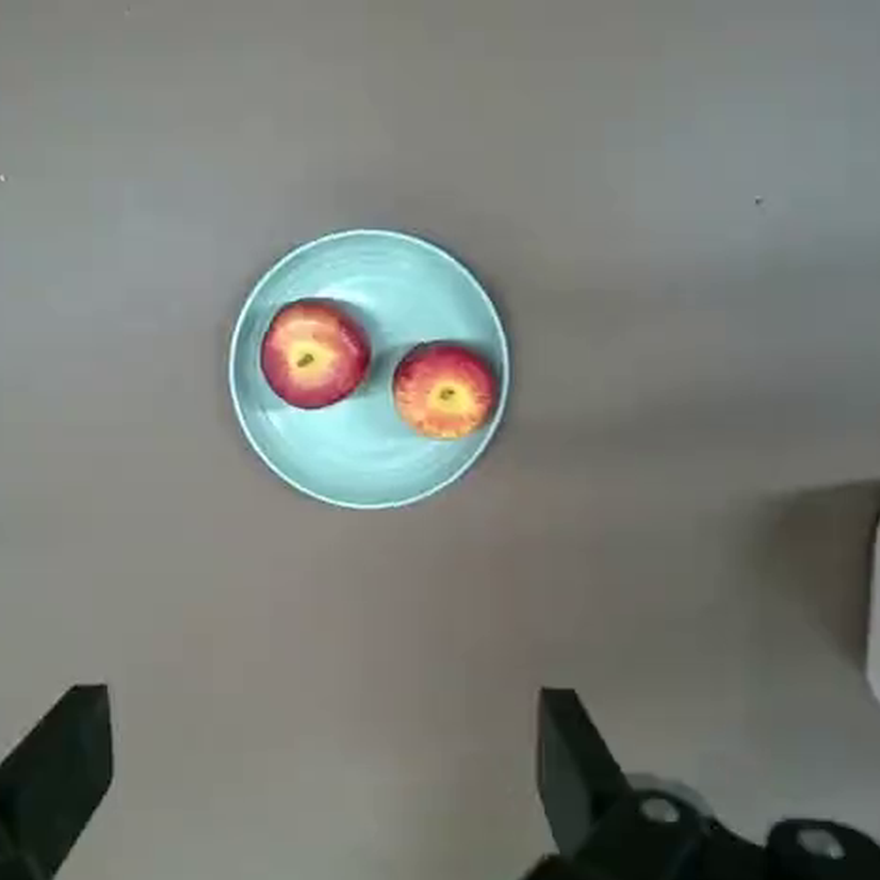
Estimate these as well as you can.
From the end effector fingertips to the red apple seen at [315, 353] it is 0.345 metres.
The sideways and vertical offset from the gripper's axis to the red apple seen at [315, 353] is 0.031 metres to the left and 0.080 metres up.
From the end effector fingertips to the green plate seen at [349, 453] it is 0.403 metres.
